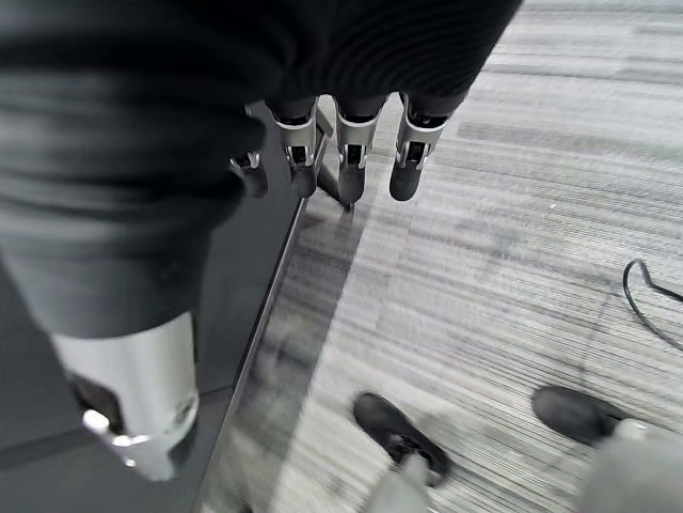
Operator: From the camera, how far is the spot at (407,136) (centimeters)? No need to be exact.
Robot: 13cm
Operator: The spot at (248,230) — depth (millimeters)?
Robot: 394mm
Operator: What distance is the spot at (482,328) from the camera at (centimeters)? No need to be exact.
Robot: 56cm
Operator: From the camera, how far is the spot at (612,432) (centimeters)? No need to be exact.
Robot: 45cm
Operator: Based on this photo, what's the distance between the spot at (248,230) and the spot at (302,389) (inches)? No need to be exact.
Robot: 16in
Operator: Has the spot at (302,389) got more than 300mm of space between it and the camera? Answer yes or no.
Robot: Yes
